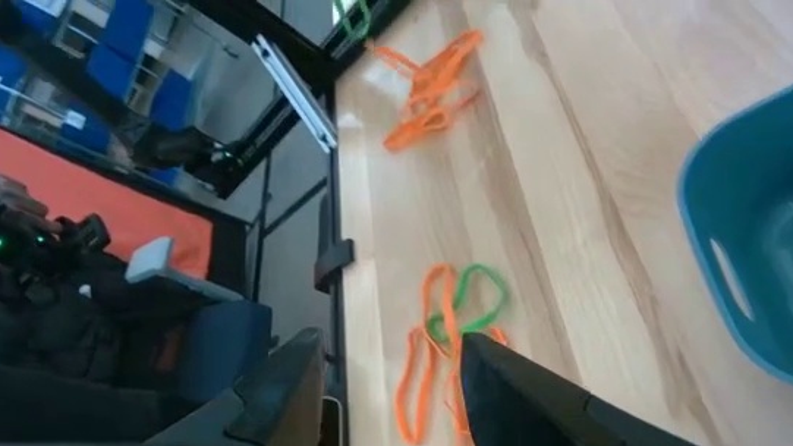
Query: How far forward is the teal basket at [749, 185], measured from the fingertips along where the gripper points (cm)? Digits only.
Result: 9.1
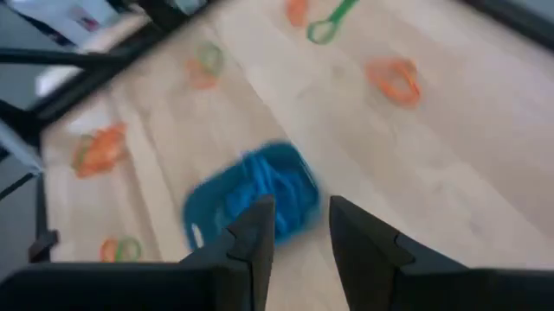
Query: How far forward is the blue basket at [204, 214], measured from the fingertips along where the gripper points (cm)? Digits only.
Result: 20.9
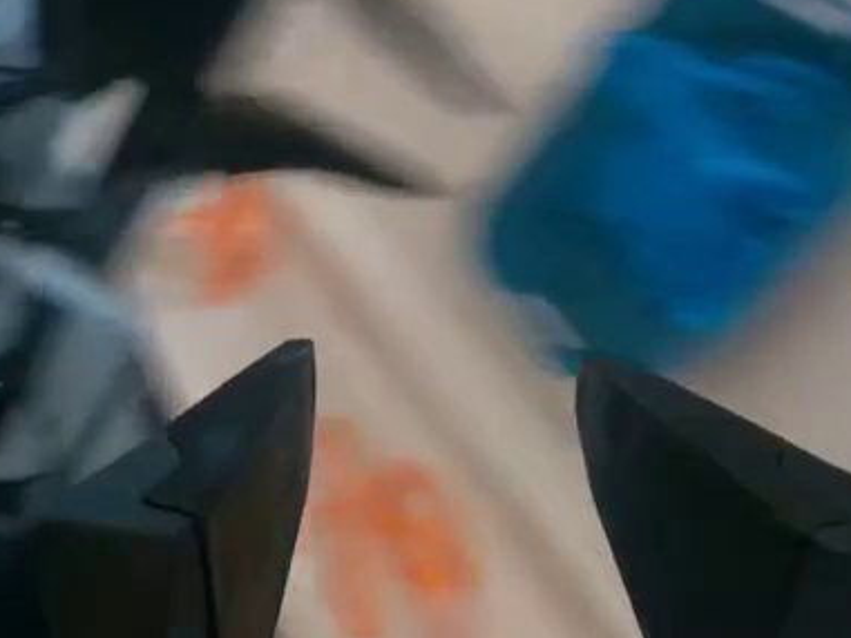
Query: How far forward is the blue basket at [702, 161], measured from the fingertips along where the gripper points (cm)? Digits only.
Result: 15.6
